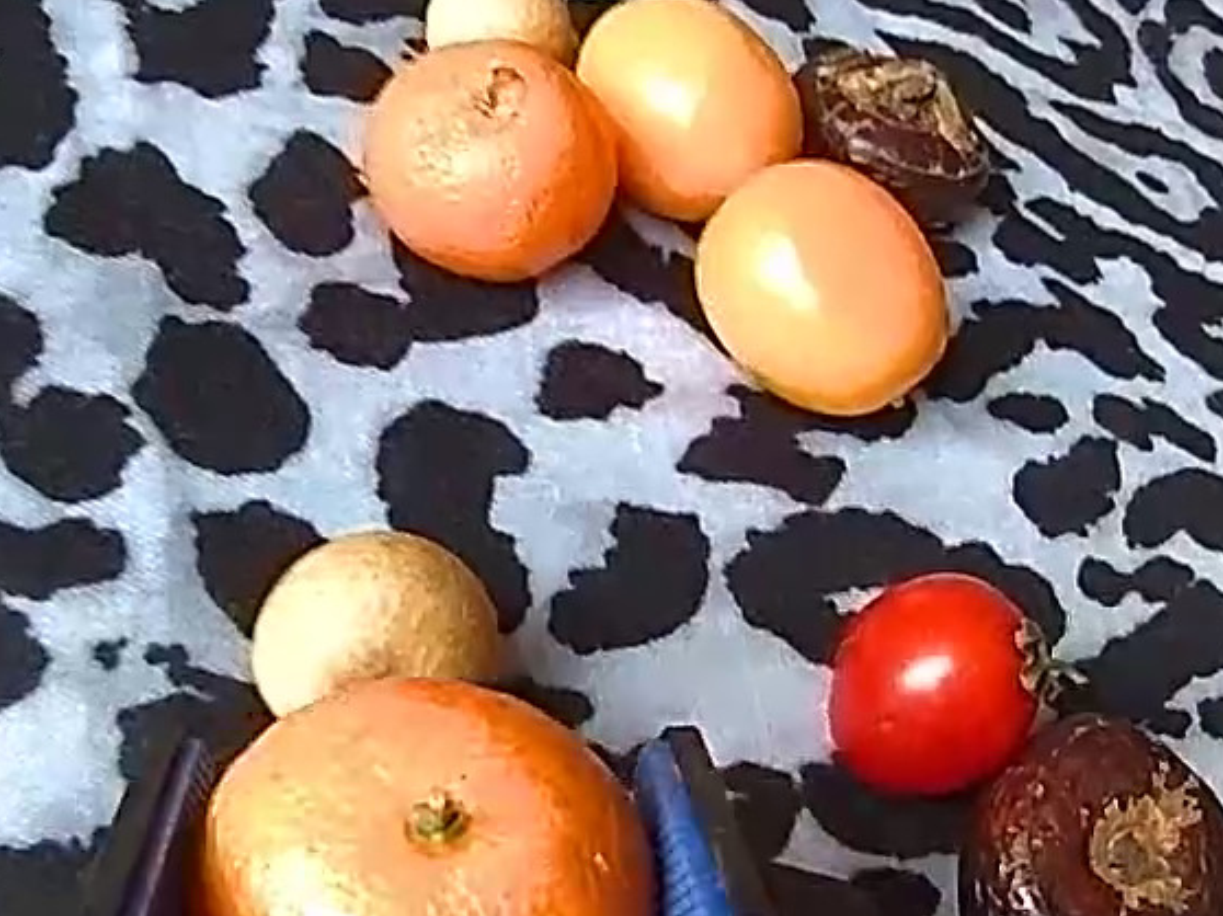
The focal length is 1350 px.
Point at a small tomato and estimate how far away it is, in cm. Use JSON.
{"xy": [934, 684], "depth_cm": 15.8}
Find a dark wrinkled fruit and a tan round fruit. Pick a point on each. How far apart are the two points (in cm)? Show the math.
Dark wrinkled fruit: pixel (1099, 871), depth ≈ 14.7 cm
Tan round fruit: pixel (375, 619), depth ≈ 14.9 cm
Offset in the image plane ≈ 9.6 cm
Depth offset = 14.9 - 14.7 = 0.2 cm
Straight-line distance = √(offset in the image plane² + depth offset²) = √(9.6² + 0.2²) = 9.6 cm
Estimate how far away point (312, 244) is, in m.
0.21
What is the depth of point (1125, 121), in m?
0.30
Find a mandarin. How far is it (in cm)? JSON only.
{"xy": [489, 163], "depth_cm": 19.8}
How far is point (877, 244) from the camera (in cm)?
19.8
